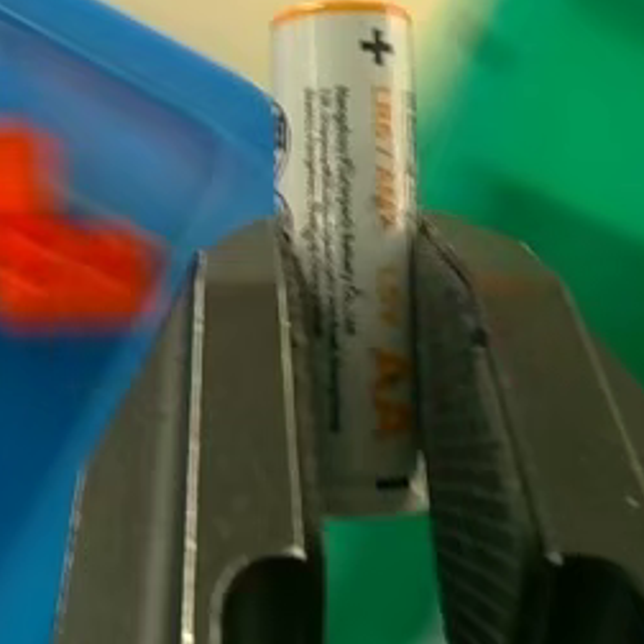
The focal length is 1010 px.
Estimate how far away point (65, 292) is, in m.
0.18
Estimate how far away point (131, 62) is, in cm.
16.1
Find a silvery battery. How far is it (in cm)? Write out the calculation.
Location: (346, 157)
Opposite edges: (339, 0), (358, 514)
Apparent span = √((358 − 339)² + (514 − 0)²) = 514 px
Actual span ≈ 4.5 cm
Distance = focal length × actual span ÷ apparent span = 1010 × 4.5 ÷ 514 = 8.8 cm
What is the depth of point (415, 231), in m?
0.09
